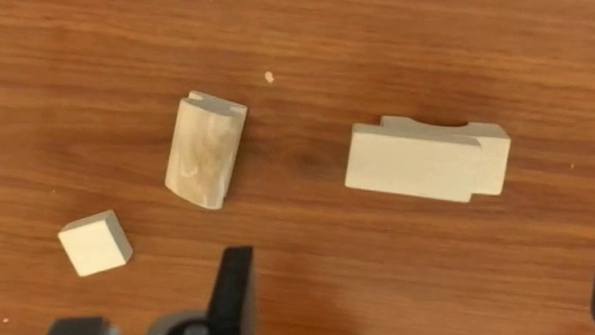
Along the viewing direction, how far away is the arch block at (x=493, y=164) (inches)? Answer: 12.1 in.
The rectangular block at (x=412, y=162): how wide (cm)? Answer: 3.1 cm.
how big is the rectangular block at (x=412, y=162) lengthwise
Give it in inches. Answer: 2.3 in.
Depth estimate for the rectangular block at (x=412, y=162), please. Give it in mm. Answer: 297 mm.
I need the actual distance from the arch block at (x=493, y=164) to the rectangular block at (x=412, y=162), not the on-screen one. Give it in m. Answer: 0.041 m.
